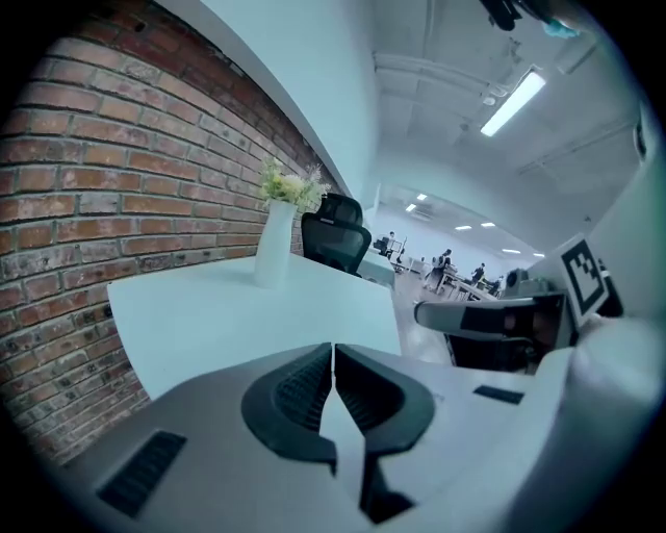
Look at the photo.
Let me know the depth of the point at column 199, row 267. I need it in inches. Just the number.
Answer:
15.7
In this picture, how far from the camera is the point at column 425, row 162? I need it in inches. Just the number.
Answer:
95.6
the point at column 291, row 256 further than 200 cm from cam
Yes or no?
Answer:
no
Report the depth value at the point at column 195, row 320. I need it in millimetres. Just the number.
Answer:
219
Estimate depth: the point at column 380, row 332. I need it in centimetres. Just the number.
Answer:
37.4
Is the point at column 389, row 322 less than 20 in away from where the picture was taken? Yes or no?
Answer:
yes
